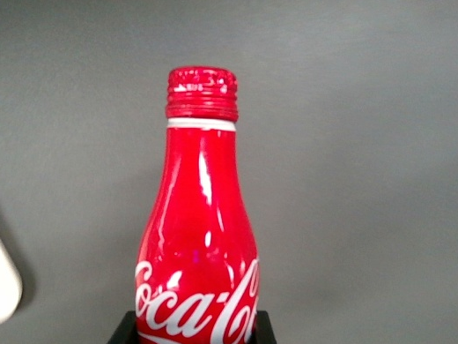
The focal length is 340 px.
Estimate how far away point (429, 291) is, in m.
0.327
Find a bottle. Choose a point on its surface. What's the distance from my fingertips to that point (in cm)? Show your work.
Where the fingertips would meet: pixel (192, 328), depth ≈ 15.5 cm
Bottle: pixel (196, 270), depth ≈ 10.8 cm
Forward = object depth - fingertip depth = 10.8 - 15.5 = -4.7 cm
Right of the fingertips ≈ 0.4 cm
Down from the fingertips ≈ -3.5 cm
Straight-line distance = √(forward² + right² + down²) = √((-4.7)² + 0.4² + (-3.5)²) = 5.9 cm
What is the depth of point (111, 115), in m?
0.285
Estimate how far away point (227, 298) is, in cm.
11.1
